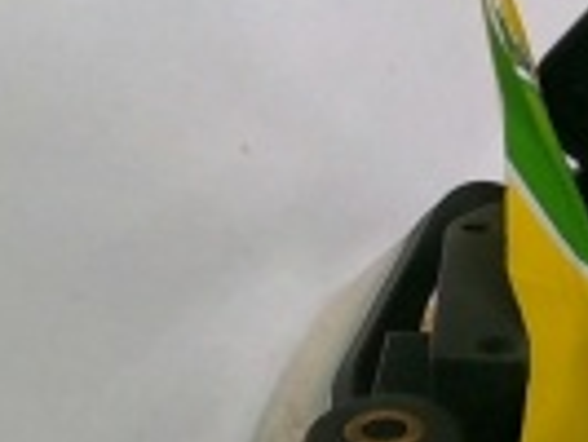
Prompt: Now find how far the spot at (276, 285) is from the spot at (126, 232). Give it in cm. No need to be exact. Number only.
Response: 4

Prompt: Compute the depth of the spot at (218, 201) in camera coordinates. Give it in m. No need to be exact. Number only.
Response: 0.29

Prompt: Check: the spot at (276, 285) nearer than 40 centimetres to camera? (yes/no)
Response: Yes.

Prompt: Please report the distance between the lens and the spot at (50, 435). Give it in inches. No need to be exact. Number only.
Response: 10

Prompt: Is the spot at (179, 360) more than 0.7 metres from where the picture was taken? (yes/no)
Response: No.

